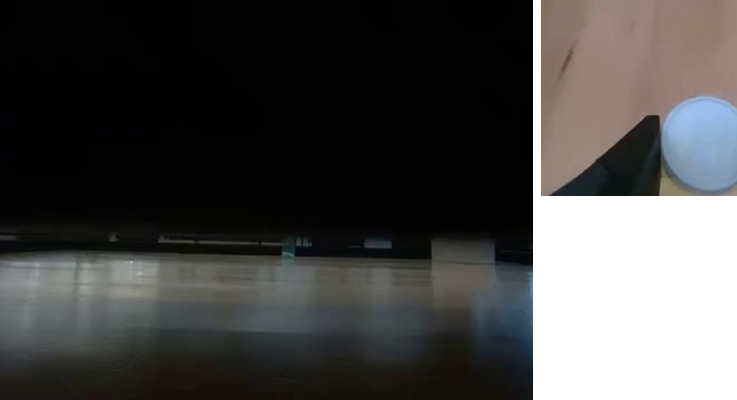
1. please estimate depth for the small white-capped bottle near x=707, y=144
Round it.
9 centimetres
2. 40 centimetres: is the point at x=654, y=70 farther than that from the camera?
No
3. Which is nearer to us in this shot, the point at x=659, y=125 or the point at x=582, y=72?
The point at x=659, y=125
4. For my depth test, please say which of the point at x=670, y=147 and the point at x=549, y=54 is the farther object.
The point at x=549, y=54
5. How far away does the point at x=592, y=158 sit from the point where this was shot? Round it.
21 centimetres
